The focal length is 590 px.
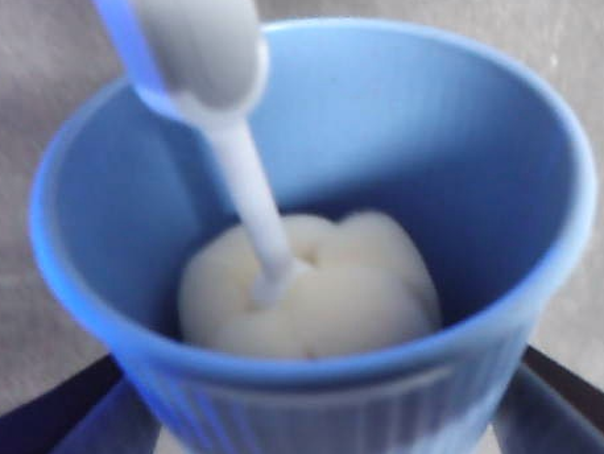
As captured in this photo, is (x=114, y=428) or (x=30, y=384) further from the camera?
(x=30, y=384)

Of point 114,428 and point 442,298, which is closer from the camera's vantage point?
point 114,428

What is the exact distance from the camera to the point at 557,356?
527mm

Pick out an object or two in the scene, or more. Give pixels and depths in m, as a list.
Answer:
- cup (344, 417): 0.063 m

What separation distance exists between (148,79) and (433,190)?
59 millimetres

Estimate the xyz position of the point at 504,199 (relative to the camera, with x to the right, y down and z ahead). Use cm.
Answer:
(3.4, -0.5, 9.9)

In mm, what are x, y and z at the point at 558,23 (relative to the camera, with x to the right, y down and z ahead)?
(157, -125, 359)

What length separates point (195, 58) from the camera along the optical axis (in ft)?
0.269

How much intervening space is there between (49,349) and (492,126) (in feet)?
0.522

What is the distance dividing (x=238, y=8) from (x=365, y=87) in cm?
3.7

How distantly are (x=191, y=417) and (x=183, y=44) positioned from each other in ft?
0.158

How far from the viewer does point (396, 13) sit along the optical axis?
26.0 centimetres

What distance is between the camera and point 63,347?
0.199m

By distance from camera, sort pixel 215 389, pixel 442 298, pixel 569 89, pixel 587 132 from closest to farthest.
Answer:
pixel 215 389 → pixel 442 298 → pixel 569 89 → pixel 587 132

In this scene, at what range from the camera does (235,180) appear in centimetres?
10.5

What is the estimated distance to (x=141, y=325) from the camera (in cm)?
10.1

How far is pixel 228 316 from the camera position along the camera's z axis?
0.112 m

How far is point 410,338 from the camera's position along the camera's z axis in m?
0.109
